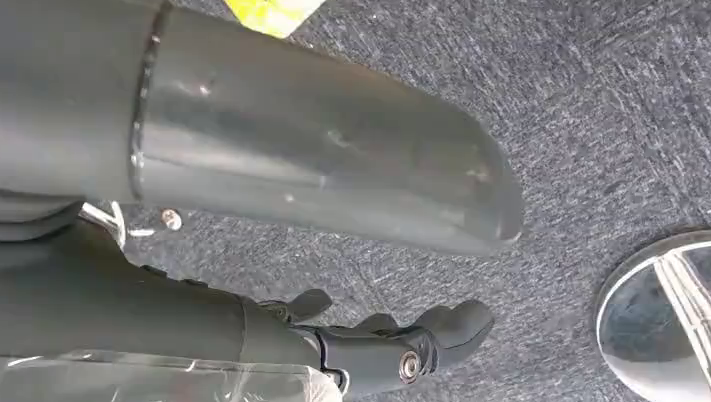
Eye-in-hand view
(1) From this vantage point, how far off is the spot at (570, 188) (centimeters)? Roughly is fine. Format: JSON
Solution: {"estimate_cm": 61}
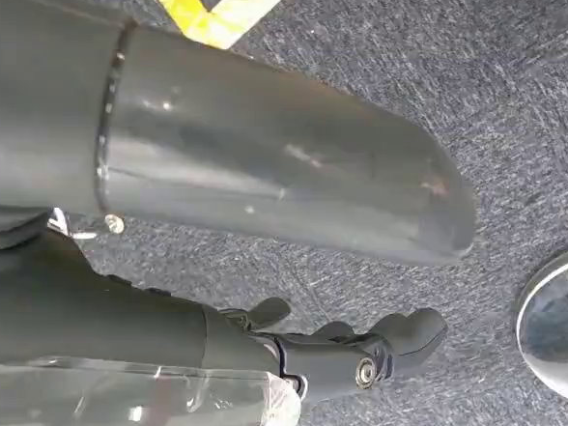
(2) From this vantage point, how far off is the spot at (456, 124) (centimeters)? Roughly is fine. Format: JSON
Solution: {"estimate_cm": 59}
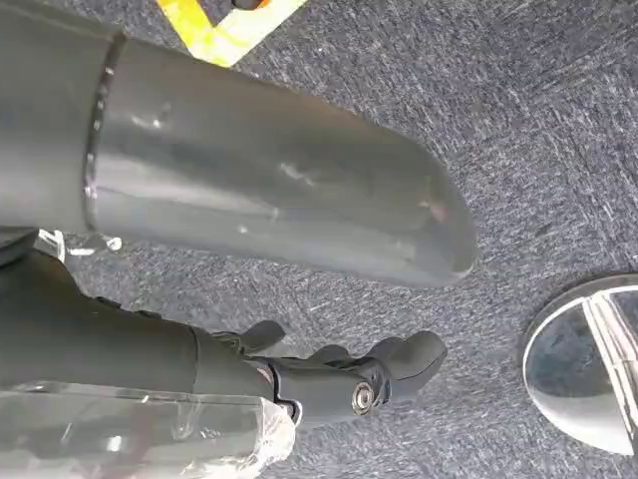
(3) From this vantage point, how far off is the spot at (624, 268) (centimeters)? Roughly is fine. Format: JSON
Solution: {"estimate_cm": 59}
